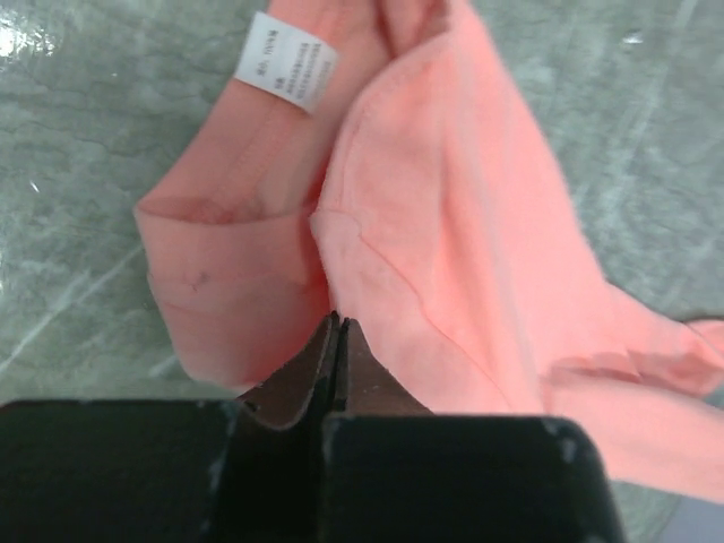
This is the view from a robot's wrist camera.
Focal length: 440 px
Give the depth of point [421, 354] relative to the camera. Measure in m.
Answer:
0.219 metres
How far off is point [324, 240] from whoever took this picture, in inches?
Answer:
7.0 inches
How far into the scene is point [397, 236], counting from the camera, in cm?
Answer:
19.8 centimetres
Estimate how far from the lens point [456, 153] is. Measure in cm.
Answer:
19.8 centimetres
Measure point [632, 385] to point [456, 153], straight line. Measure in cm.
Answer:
27.9 centimetres
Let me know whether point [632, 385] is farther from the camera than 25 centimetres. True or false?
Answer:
True
